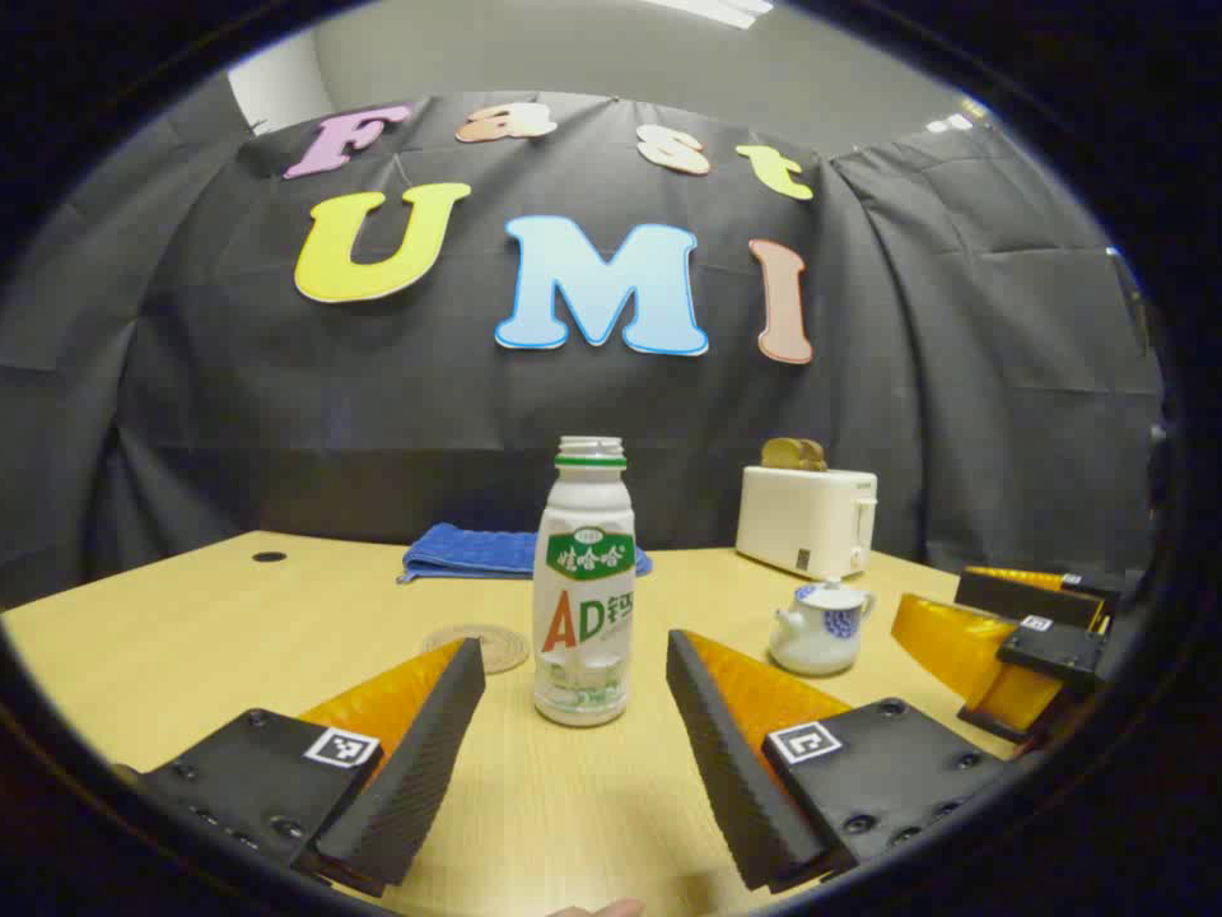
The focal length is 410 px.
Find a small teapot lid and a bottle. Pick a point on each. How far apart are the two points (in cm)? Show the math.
Small teapot lid: pixel (828, 596), depth ≈ 26.9 cm
Bottle: pixel (584, 533), depth ≈ 21.7 cm
Gap across the image ≈ 22.2 cm
Depth gap = 26.9 − 21.7 = 5.2 cm
Total distance = √(gap across the image² + depth gap²) = √(22.2² + 5.2²) = 22.8 cm
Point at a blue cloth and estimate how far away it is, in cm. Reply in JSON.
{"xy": [483, 555], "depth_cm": 56.2}
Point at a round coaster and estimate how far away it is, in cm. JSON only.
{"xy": [505, 651], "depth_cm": 34.0}
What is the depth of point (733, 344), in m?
0.688
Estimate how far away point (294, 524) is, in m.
0.649
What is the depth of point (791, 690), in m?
0.089
